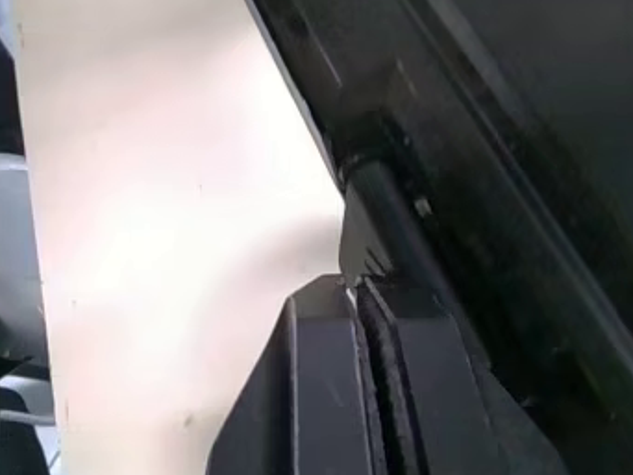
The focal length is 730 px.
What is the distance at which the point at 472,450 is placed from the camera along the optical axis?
0.209ft

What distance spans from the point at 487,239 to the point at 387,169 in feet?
0.058

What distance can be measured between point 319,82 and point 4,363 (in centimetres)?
27.0

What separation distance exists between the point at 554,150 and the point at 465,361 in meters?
0.040

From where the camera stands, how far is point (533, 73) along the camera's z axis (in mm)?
106

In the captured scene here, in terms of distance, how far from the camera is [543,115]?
103mm

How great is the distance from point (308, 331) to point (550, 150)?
1.85 inches

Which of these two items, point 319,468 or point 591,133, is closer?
point 319,468

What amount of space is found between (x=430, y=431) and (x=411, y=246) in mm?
36

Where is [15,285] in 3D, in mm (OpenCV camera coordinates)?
(-138, 22, 325)

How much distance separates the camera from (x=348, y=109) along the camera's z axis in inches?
4.42

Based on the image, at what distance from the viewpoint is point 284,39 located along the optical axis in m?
0.121

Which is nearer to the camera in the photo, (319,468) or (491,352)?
(319,468)

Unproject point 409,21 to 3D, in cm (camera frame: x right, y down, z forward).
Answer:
(1.4, -3.4, 11.6)

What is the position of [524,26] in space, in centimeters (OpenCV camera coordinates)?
(3.0, -3.1, 11.0)

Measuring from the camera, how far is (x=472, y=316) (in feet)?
0.299

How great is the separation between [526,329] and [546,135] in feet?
0.092

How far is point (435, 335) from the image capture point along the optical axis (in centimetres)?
7.4

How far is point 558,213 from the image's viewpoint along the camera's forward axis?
0.095m

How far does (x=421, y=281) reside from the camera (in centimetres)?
9.3

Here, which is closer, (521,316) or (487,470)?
(487,470)
